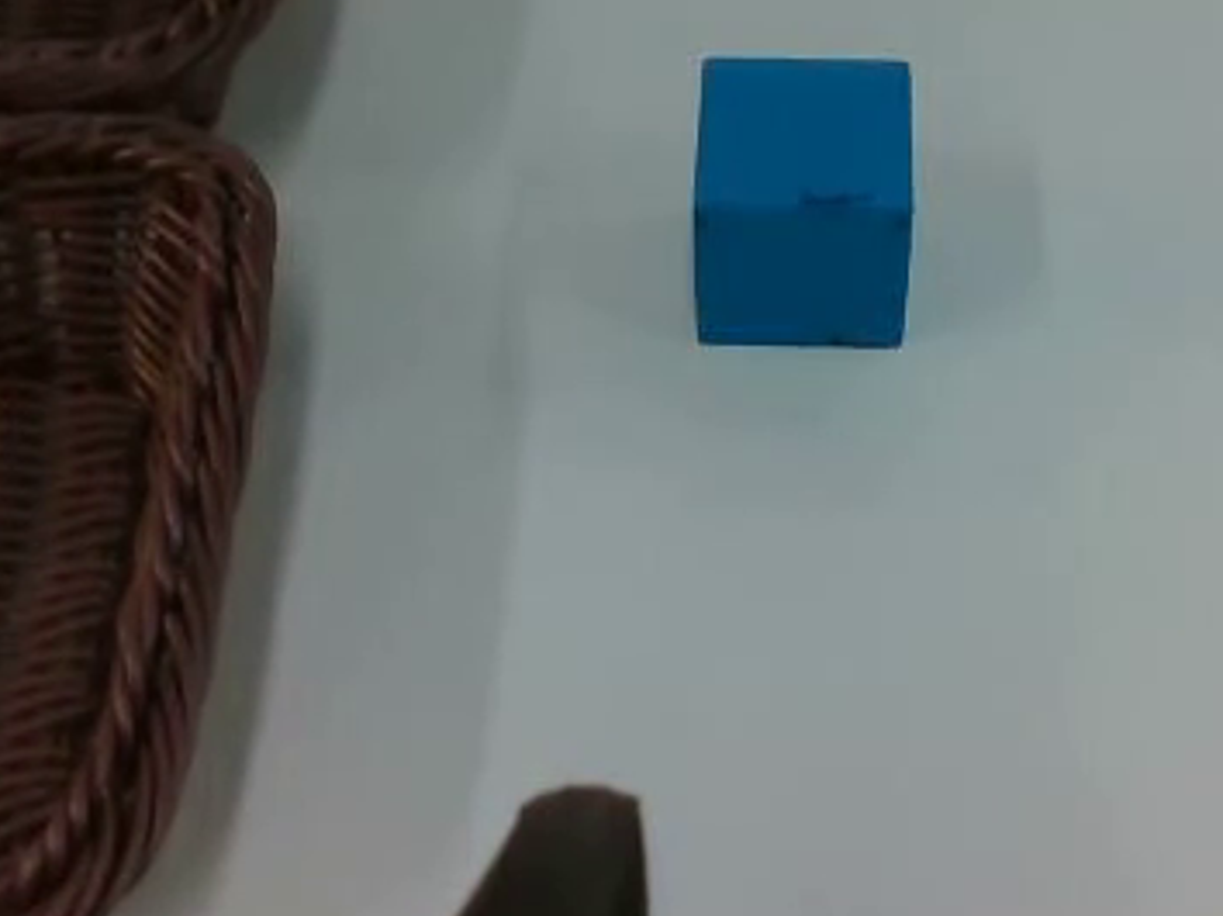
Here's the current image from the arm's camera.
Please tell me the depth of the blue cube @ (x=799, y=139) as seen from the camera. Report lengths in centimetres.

47

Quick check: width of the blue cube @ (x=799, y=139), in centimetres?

5

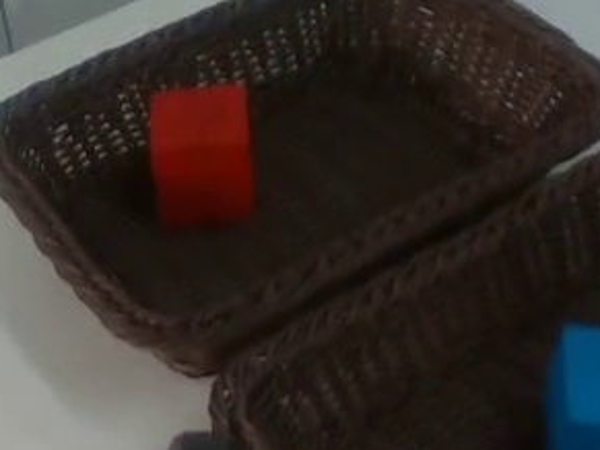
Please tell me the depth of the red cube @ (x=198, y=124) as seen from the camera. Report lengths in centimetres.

62

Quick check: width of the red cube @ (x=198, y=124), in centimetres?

5

